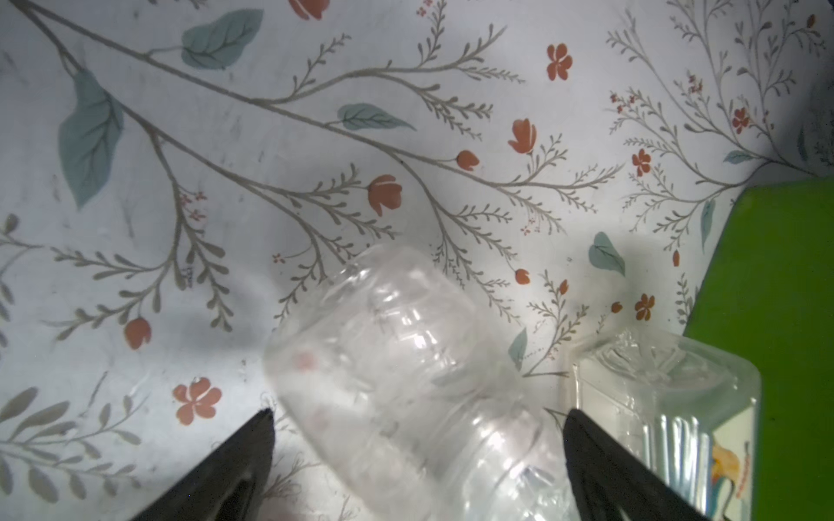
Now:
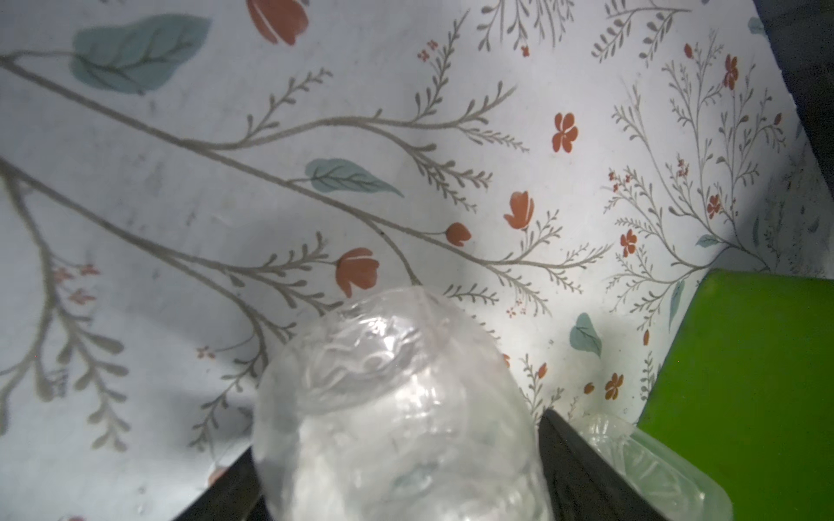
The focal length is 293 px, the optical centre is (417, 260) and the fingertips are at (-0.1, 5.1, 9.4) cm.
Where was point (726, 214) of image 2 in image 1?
[758, 128]
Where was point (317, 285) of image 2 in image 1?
[354, 206]
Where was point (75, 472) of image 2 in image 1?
[201, 343]
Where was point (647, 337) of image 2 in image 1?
[676, 257]
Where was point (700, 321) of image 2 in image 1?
[739, 239]
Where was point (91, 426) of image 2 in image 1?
[208, 310]
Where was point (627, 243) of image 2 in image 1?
[640, 162]
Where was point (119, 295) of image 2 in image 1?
[220, 214]
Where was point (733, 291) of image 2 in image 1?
[777, 207]
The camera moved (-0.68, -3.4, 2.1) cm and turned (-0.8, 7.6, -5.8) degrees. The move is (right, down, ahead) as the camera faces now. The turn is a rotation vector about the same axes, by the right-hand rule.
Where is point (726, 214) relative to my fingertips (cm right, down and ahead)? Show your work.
Match in image 1: (758, 128)
Lens distortion: small, but non-square pixels can throw off triangulation
Estimated depth ≈ 20.3 cm
Right of the camera ≈ 21.5 cm
Down from the camera ≈ -3.0 cm
From the fingertips = (right, down, depth) - fingertips = (21.5, -3.0, 20.3) - (-0.1, 5.1, 9.4) = (21.6, -8.1, 10.9) cm
Would the fingertips close on that exact spot? no
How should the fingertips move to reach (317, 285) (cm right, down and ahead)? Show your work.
Match in image 1: (354, 206)
Lens distortion: small
With the camera's turn undone = (354, 206) rotated by (0.8, -7.6, 5.8) degrees = (318, 191)
Parallax in y = 191 - 285 = -94 px
Pixels from centre = 191 - 260 = -69 px
Depth = (focal length × move down - pixels from centre × move ahead) / parallax = (293 × (-3.4) - (-69) × 2.1) / (-94) = (-996.2 - (-144.9)) / (-94) = -851.3 / (-94) = 9.1 cm
Right of the camera = (x - centre x) × depth / focal length = (317 - 417) × 9.1 / 293 = -3.1 cm
Down from the camera = (y - centre y) × depth / focal length = (285 - 260) × 9.1 / 293 = 0.8 cm
From the fingertips = (right, down, depth) - fingertips = (-3.1, 0.8, 9.1) - (-0.1, 5.1, 9.4) = (-3.0, -4.3, -0.3) cm
Would the fingertips close on that exact spot? no
